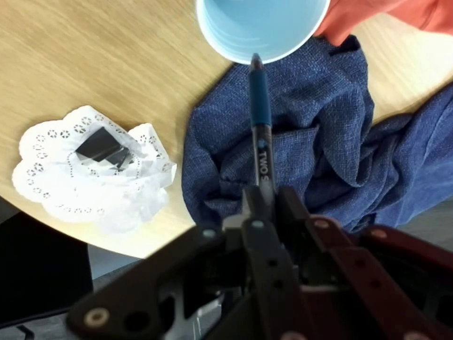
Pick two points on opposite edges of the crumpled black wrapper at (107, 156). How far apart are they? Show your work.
True size ≈ 5.3 cm
Opposite edges: (87, 138), (119, 167)
Size in pixels = √((119 − 87)² + (167 − 138)²) = 43 px
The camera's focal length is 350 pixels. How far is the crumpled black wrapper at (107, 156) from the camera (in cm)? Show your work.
Depth = focal length × true size ÷ size in pixels = 350 × 5.3 ÷ 43 = 43.1 cm
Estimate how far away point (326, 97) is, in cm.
40.8
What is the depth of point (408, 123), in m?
0.487
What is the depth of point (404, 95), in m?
0.467
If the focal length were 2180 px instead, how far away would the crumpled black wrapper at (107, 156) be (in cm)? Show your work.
Depth = focal length × true size ÷ size in pixels = 2180 × 5.3 ÷ 43 = 268.7 cm
